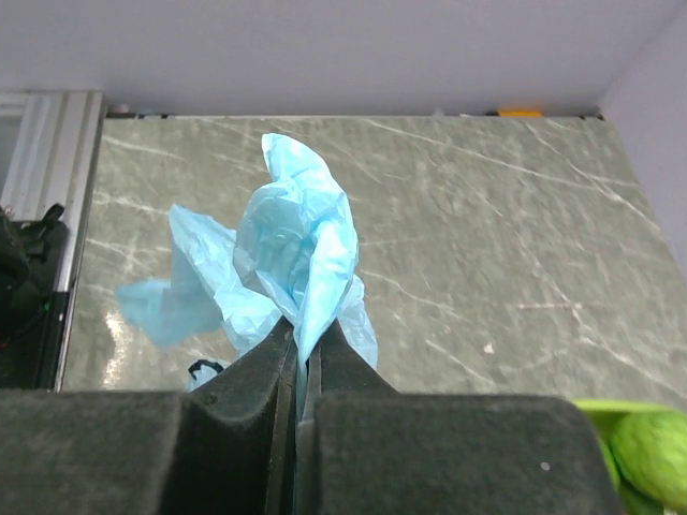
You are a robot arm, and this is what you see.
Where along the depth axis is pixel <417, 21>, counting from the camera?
I'd say 55.1 centimeters.
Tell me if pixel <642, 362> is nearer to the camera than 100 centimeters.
yep
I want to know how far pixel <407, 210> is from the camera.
That's 57.3 centimeters.
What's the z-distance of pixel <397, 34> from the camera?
Looks like 56.3 centimeters.
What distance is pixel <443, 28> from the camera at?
Depth: 56.4 centimeters.
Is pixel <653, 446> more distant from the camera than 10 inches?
yep
